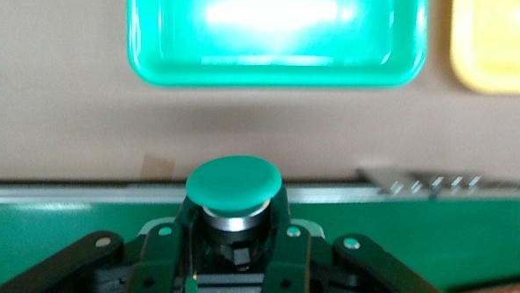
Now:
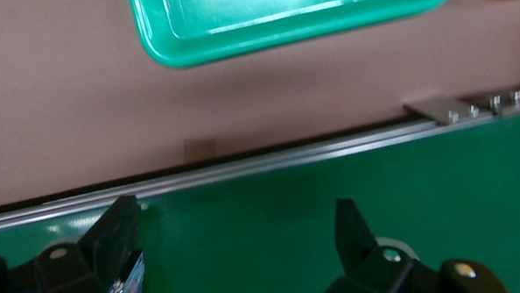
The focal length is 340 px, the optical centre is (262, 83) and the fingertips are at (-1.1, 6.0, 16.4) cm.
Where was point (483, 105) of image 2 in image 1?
[426, 184]
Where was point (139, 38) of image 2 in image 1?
[127, 50]
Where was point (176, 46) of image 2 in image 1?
[160, 66]
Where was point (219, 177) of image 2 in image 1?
[168, 198]
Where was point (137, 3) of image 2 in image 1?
[133, 18]
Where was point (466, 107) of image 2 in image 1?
[410, 182]
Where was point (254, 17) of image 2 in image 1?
[237, 55]
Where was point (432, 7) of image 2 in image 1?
[398, 84]
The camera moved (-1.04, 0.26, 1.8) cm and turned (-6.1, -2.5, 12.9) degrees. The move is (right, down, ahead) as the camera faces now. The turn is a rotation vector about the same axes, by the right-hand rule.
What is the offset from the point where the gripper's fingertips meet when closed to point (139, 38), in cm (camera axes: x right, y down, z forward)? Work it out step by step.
In image 1: (127, 50)
Lens distortion: small
Corrected for the turn = (127, 50) rotated by (6.1, 2.5, -12.9) degrees = (134, 44)
Parallax in y = 44 - 38 = 6 px, too small to triangulate
Depth by eye ≈ 26.6 cm
Right of the camera = (x - centre x) * depth / focal length = (139 - 262) * 26.6 / 340 = -9.6 cm
Down from the camera = (y - centre y) * depth / focal length = (38 - 83) * 26.6 / 340 = -3.5 cm
From the fingertips = (right, down, depth) - fingertips = (-9.6, -3.5, 26.6) - (-1.1, 6.0, 16.4) = (-8.5, -9.5, 10.2) cm
Would the fingertips close on that exact spot? no
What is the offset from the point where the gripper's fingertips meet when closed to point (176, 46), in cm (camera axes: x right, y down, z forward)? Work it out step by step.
In image 1: (160, 66)
Lens distortion: small
Corrected for the turn = (160, 66) rotated by (6.1, 2.5, -12.9) degrees = (170, 52)
Parallax in x = 170 - 176 = -6 px, too small to triangulate
Depth by eye ≈ 27.8 cm
Right of the camera = (x - centre x) * depth / focal length = (176 - 262) * 27.8 / 340 = -7.0 cm
Down from the camera = (y - centre y) * depth / focal length = (46 - 83) * 27.8 / 340 = -3.0 cm
From the fingertips = (right, down, depth) - fingertips = (-7.0, -3.0, 27.8) - (-1.1, 6.0, 16.4) = (-5.9, -9.0, 11.4) cm
Would the fingertips close on that exact spot? no
